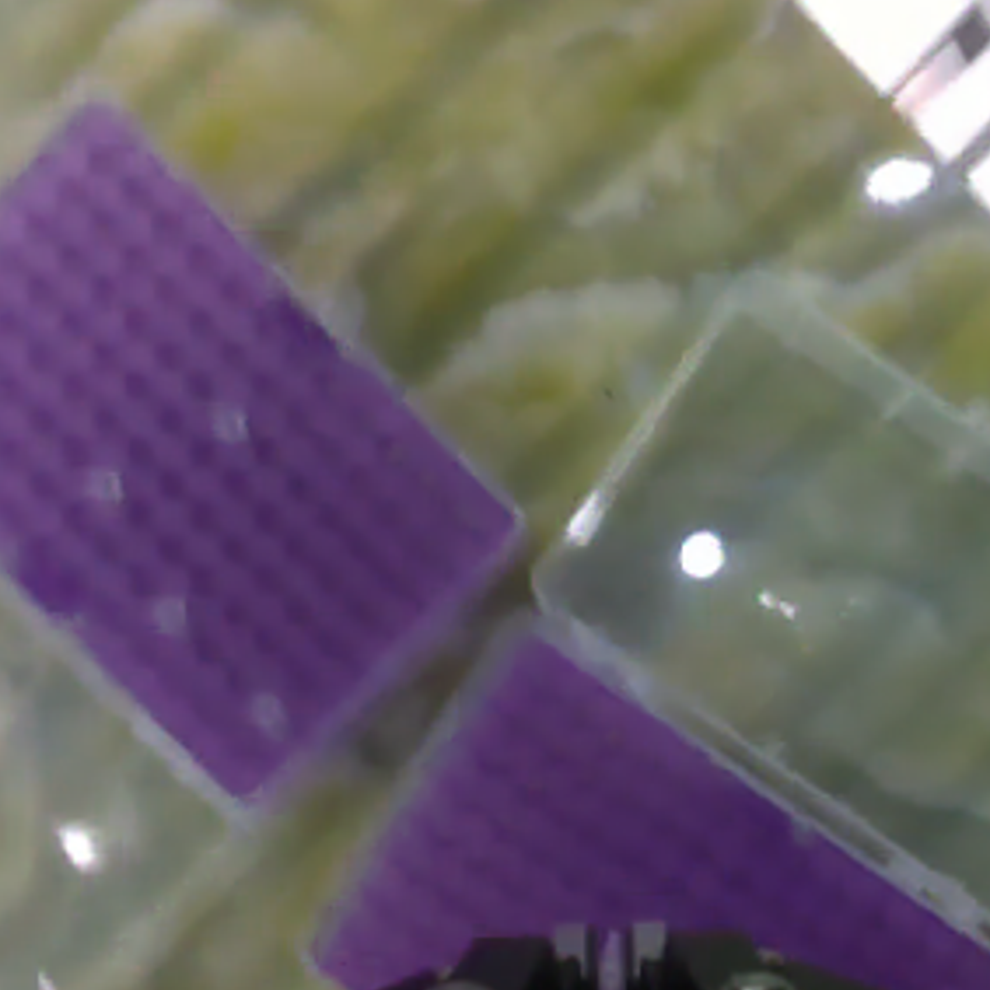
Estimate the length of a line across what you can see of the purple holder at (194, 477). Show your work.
Real span ≈ 7.9 cm
Edge pixels: (31, 601), (312, 323)
Span in the image = sqrt((312 - 31)^2 + (601 - 323)^2) = 395 px
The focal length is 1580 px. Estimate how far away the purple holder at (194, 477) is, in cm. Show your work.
Distance from the camera = focal length * real span / span in the image = 1580 * 7.9 / 395 = 31.6 cm
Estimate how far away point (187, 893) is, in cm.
36.3
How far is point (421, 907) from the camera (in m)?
0.315
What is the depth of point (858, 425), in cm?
36.3
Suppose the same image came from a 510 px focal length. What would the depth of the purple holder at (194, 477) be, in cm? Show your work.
Distance from the camera = focal length * real span / span in the image = 510 * 7.9 / 395 = 10.2 cm
